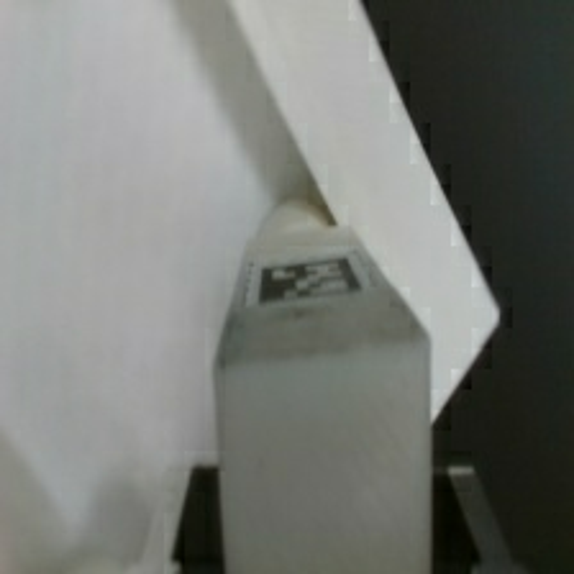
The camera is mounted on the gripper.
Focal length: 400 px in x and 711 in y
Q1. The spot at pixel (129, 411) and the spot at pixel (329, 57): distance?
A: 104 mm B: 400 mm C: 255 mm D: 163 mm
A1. A: 104 mm

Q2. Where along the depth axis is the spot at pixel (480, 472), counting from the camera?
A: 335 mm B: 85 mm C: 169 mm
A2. C: 169 mm

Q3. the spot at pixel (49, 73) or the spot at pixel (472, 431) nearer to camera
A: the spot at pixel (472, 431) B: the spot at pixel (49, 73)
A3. B: the spot at pixel (49, 73)

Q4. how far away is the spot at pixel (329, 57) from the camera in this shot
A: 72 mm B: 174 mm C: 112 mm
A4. C: 112 mm

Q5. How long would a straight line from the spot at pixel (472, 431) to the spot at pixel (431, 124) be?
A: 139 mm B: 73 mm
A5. B: 73 mm

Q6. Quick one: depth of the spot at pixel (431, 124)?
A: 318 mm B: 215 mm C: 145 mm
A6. C: 145 mm

